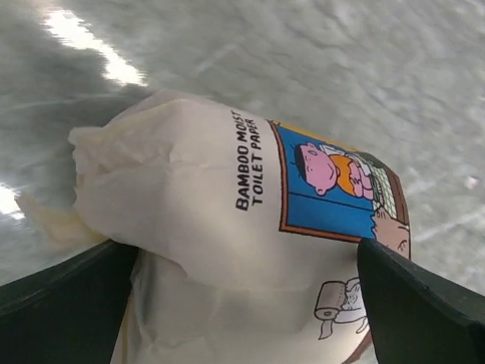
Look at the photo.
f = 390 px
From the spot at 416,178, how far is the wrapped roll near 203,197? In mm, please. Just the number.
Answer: 217
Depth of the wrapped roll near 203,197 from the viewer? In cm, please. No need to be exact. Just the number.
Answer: 13
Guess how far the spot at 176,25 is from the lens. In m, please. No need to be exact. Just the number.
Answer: 0.20
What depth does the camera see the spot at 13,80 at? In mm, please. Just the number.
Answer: 182
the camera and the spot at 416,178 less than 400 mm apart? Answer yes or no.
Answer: yes
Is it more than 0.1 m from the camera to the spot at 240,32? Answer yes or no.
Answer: yes
